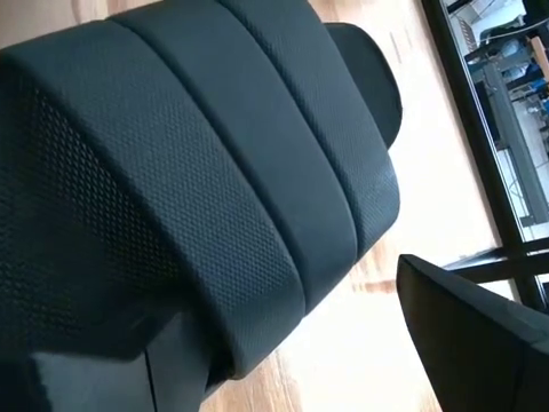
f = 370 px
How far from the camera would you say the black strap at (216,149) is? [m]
0.078 m
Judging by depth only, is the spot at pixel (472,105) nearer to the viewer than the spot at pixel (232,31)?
No
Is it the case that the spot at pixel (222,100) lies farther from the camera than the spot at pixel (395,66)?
No
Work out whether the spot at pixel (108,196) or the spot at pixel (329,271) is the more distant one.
The spot at pixel (329,271)
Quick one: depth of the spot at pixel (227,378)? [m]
0.089 m
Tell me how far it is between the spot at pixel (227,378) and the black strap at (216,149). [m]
0.054 m
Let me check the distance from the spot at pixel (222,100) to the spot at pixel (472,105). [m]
0.448 m
